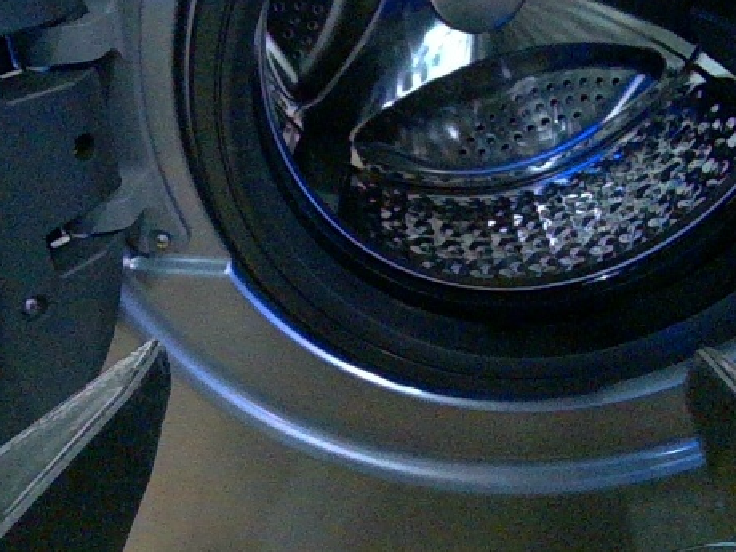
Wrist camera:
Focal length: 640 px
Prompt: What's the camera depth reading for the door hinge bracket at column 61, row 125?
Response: 248 mm

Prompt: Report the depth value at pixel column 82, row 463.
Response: 75 mm

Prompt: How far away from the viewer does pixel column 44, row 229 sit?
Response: 255 mm

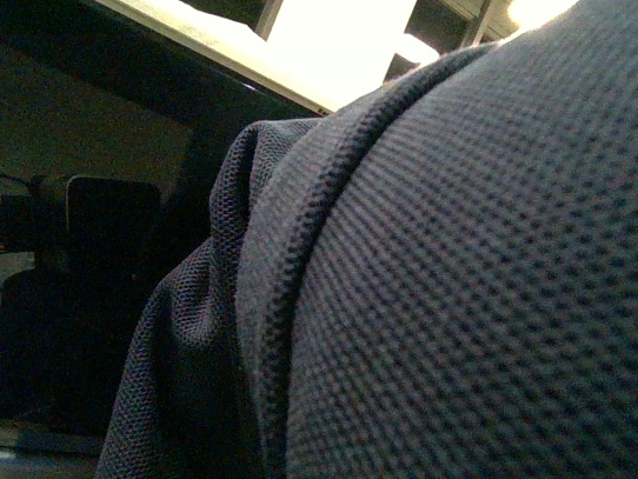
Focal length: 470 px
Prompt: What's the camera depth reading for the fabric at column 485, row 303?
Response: 45 mm

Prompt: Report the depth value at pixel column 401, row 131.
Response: 61 mm

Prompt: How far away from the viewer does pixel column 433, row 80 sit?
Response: 66 mm

